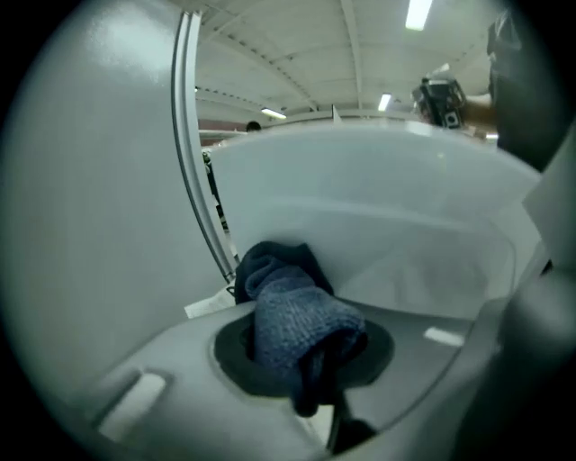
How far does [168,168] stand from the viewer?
7.29 inches

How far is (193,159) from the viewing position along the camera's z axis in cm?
22.6

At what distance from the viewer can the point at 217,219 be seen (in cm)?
31.5

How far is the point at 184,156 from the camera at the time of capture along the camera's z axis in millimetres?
211

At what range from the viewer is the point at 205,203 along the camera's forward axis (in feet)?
0.907

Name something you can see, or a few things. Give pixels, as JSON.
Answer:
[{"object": "cloth", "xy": [292, 315]}]
